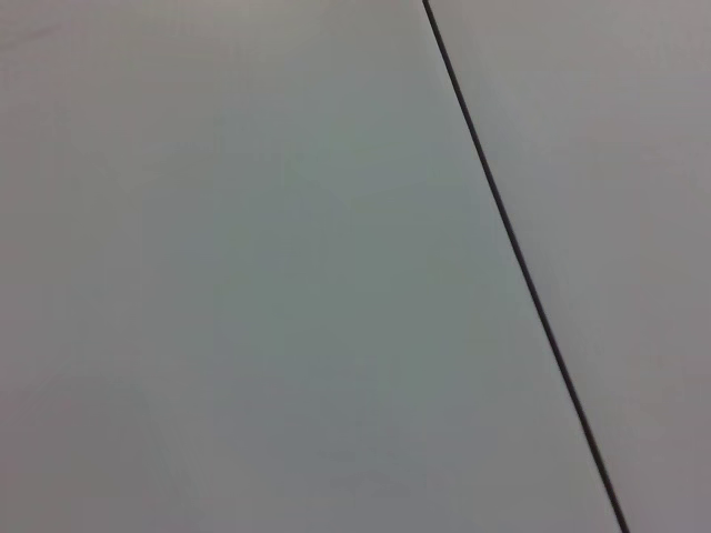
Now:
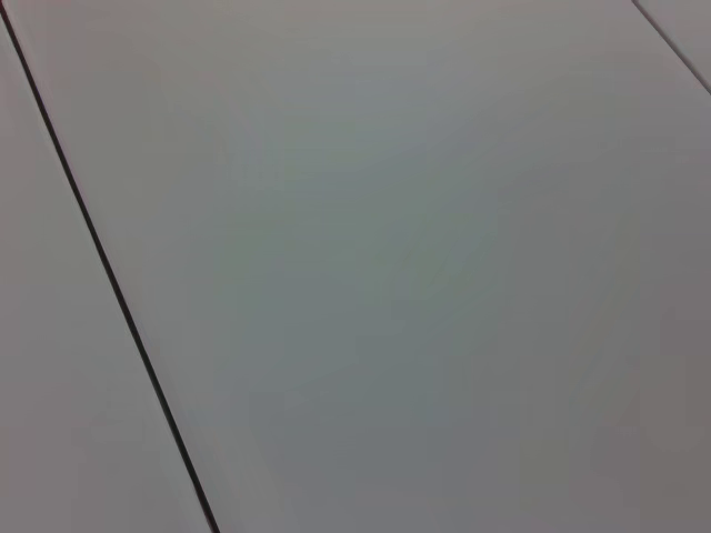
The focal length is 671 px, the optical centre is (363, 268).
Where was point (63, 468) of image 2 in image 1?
[454, 383]
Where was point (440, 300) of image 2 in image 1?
out of view
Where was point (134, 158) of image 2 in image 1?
[524, 75]
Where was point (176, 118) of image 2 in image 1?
[569, 29]
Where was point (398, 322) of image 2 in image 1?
out of view
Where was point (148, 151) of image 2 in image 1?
[538, 67]
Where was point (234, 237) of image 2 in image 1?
[633, 162]
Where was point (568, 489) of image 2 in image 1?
out of view
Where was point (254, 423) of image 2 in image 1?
[651, 371]
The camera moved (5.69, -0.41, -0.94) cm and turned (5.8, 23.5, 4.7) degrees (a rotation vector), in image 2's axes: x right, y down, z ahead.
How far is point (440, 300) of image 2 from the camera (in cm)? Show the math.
In image 1: out of view, so can't triangulate
Estimated depth: about 36.4 cm
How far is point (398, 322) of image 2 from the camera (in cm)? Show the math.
In image 1: out of view, so can't triangulate
Estimated depth: about 35.8 cm
